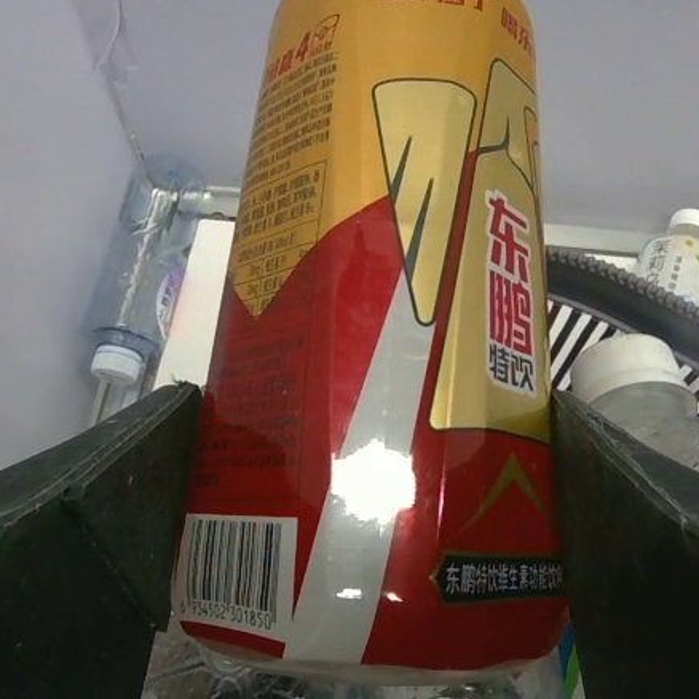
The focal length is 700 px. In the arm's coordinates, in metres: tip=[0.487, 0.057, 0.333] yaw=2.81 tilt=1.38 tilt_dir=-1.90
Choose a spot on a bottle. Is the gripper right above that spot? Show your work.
Bottle: at (394, 300)
Going straight down, the gripper lands at: (372, 400)
Error right in the picture ≈ 0.005 m
Error up in the picture ≈ 0.002 m
Picture right, in the arm's axes = (cos(yaw), sin(yaw)) = (cos(2.81), sin(2.81)) = (-0.946, 0.326)
Picture up, in the arm's axes = (-sin(yaw), cos(yaw)) = (-0.326, -0.946)
Move = error right × picture right + error up × picture up = 0.005 × (-0.946, 0.326) + 0.002 × (-0.326, -0.946) = (-0.005, 0.000) m
New position = tip + move = (0.487, 0.057) + (-0.005, 0.000) = (0.482, 0.057) m
Length of the move = √((-0.005)² + 0.000²) = 0.005 m
Lined up (within 0.02 m)? 0.005 < 0.02, so yes
